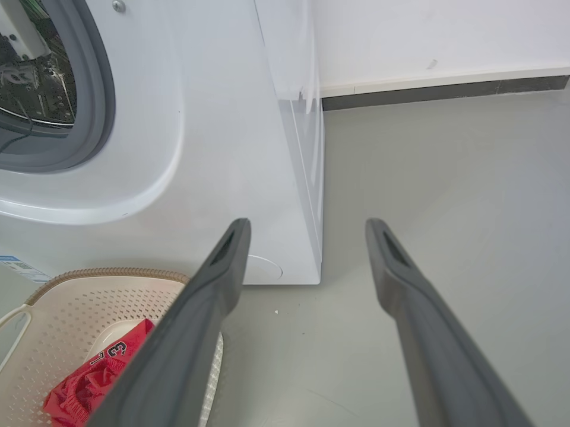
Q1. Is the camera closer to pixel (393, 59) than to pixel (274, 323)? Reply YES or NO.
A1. NO

